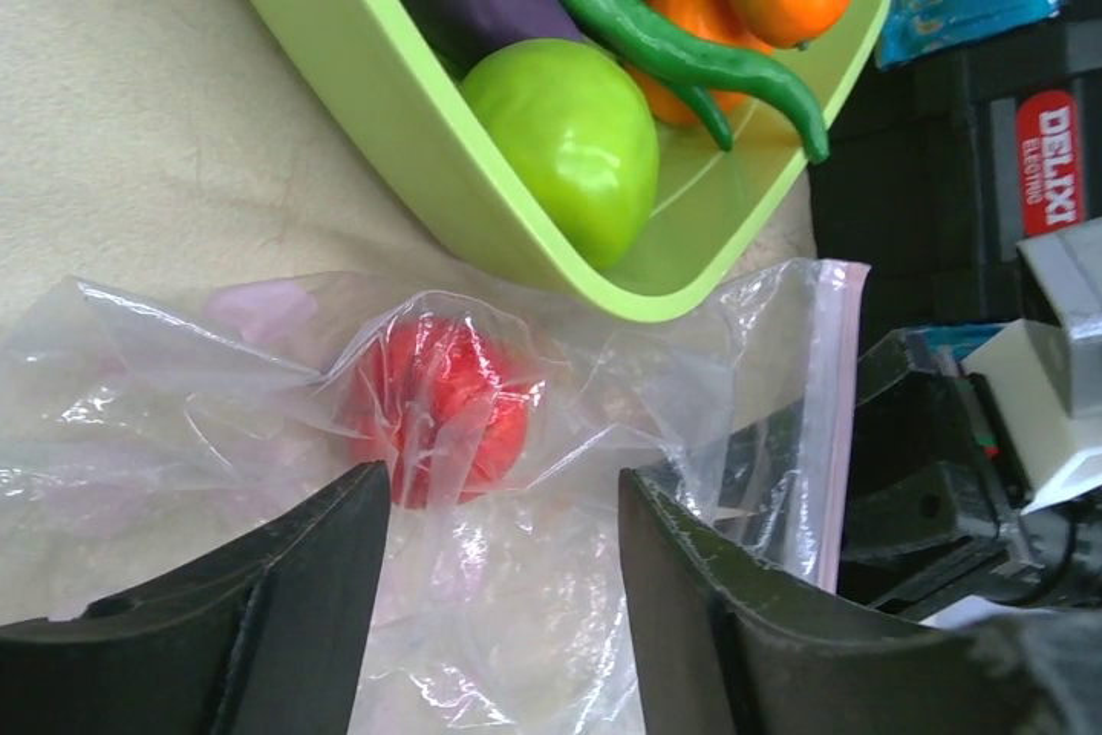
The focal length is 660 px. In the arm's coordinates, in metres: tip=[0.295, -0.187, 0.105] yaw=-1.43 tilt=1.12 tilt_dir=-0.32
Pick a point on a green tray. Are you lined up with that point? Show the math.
Green tray: at (357, 49)
Going straight down, the gripper lands at: (321, 465)
Gap right in the image ≈ -0.025 m (as if seen from straight overhead; perspective puts the point's pixel right of the landing spot)
Gap up in the image ≈ 0.104 m
Image right, in the arm's axes = (cos(yaw), sin(yaw)) = (cos(-1.43), sin(-1.43)) = (0.140, -0.990)
Image up, in the arm's axes = (-sin(yaw), cos(yaw)) = (0.990, 0.140)
Move = gap right × image right + gap up × image up = -0.025 × (0.140, -0.990) + 0.104 × (0.990, 0.140) = (0.099, 0.039) m
New position = tip + move = (0.295, -0.187) + (0.099, 0.039) = (0.394, -0.148) m
Length of the move = √(0.099² + 0.039²) = 0.106 m
Lined up (within 0.02 m)? 0.106 ≥ 0.02, so no
